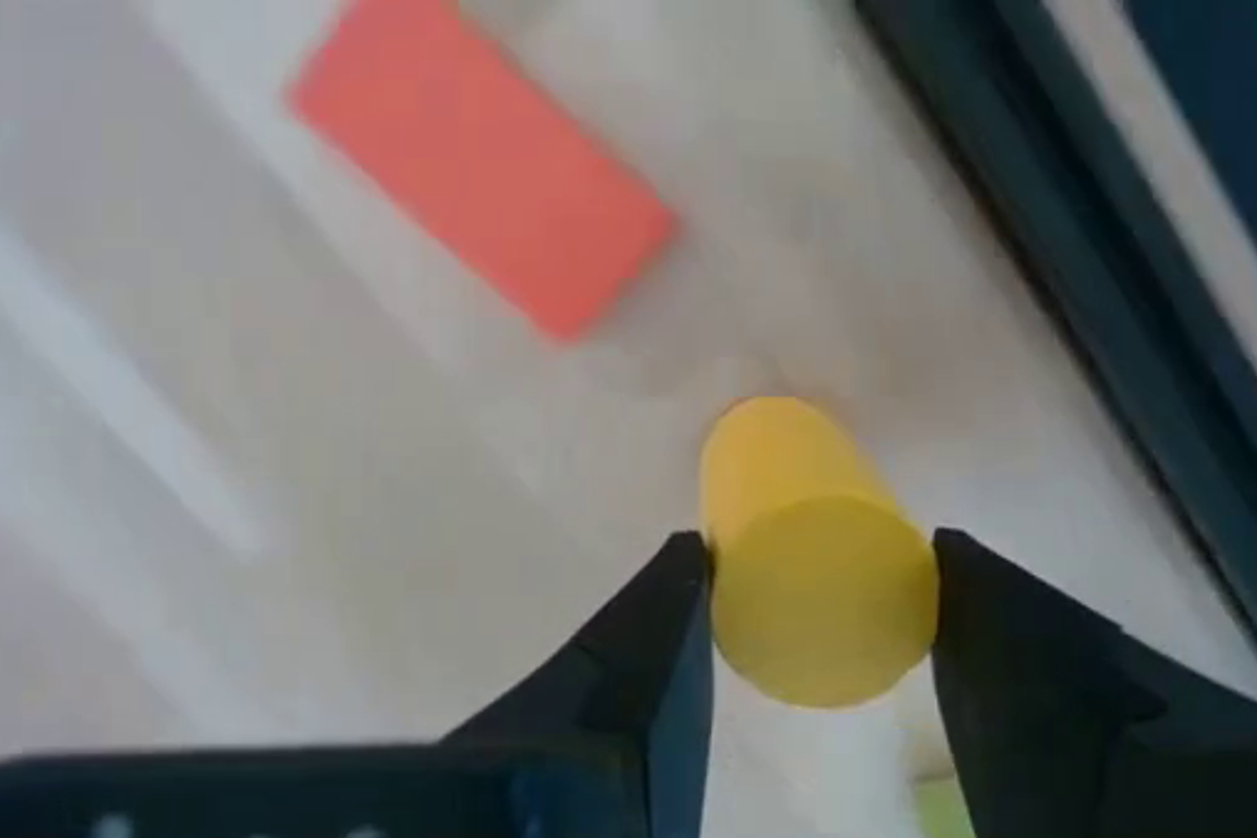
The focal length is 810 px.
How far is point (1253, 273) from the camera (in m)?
0.131
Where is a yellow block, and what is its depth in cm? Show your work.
Location: (826, 581)
Edges: (714, 560), (926, 539)
Span in the image = √((926 − 714)² + (560 − 539)²) = 213 px
Actual span ≈ 2.6 cm
Distance from the camera = focal length × actual span / span in the image = 810 × 2.6 / 213 = 9.9 cm
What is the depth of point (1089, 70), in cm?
12.4
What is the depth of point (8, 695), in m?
0.172
